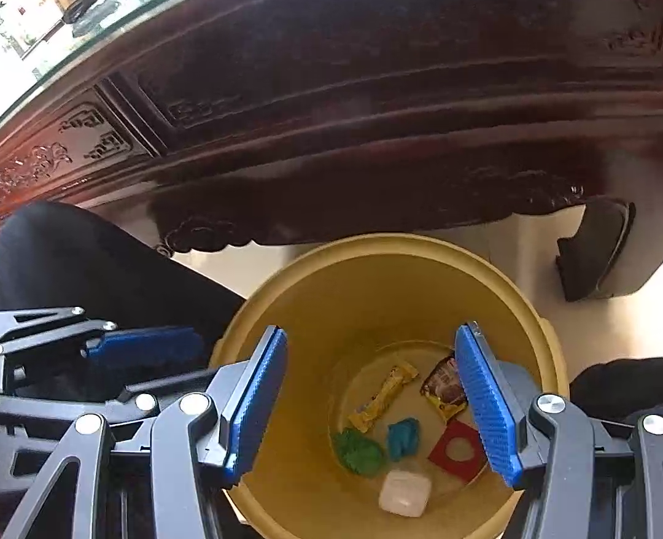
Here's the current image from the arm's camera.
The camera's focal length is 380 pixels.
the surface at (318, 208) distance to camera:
321 mm
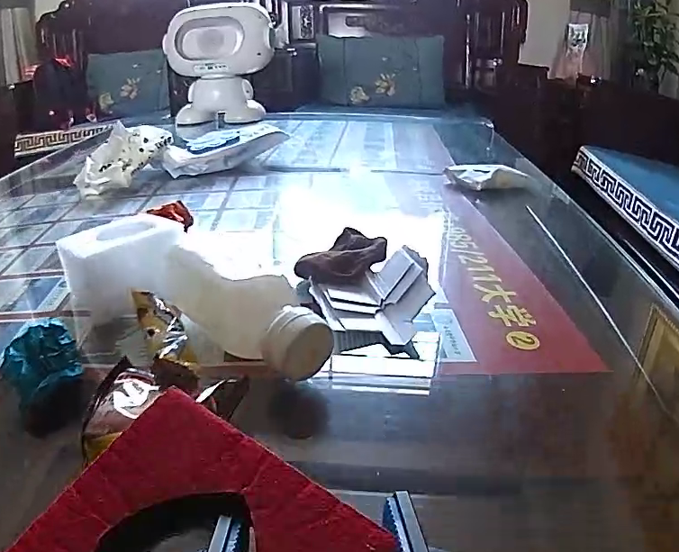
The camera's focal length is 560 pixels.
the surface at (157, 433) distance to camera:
119 mm
